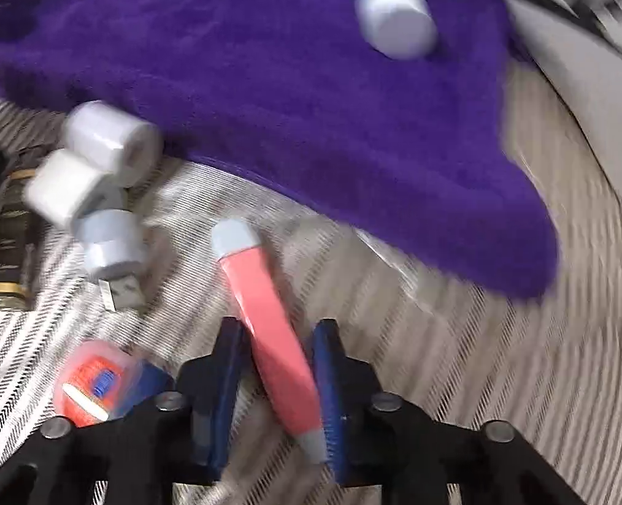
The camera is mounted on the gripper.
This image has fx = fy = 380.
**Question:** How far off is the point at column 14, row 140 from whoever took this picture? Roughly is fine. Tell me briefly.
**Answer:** Depth: 151 mm.

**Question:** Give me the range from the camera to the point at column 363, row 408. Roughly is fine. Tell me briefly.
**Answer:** Roughly 81 mm from the viewpoint.

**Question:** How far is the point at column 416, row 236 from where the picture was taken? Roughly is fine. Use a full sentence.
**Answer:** The camera is 131 mm from the point at column 416, row 236.

